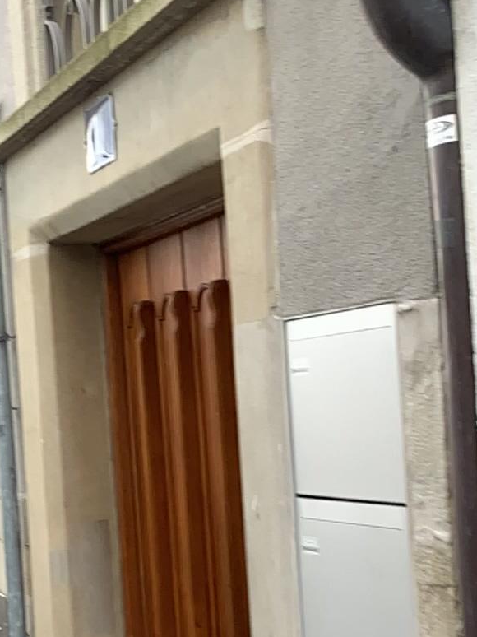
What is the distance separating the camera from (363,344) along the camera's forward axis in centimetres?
212

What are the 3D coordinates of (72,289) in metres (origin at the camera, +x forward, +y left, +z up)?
(3.86, 0.48, 0.08)

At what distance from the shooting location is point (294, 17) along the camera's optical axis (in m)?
2.32

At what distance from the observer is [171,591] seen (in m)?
3.55

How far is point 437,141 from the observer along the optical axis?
73.0 inches

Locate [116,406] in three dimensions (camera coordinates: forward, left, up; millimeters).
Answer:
(3772, 348, -250)

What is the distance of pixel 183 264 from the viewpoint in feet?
11.1

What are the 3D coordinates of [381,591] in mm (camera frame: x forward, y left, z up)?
(2085, -228, -437)

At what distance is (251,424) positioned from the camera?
2476mm

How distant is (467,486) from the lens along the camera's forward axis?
72.1 inches

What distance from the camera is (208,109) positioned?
104 inches

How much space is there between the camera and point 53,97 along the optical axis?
348cm
